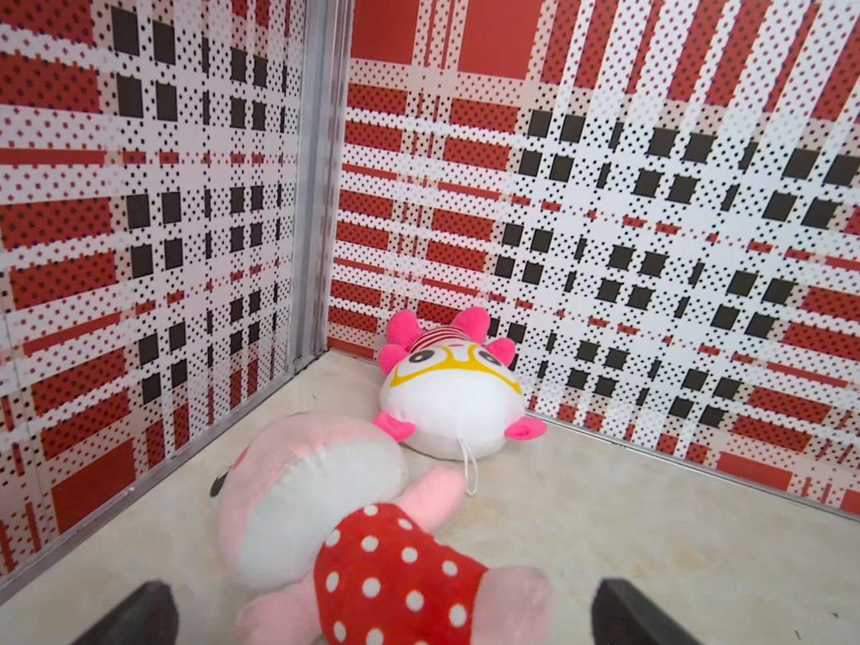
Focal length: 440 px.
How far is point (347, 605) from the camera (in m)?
0.200
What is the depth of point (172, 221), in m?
0.335
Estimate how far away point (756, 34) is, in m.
0.355
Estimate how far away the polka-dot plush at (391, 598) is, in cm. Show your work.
Actual size: about 7.1 cm
Opposite edges: (326, 640), (461, 554)
Size in the image = sqrt((461 - 326)^2 + (640 - 554)^2) = 160 px
Distance from the camera = focal length * actual size / size in the image = 440 * 7.1 / 160 = 19.5 cm
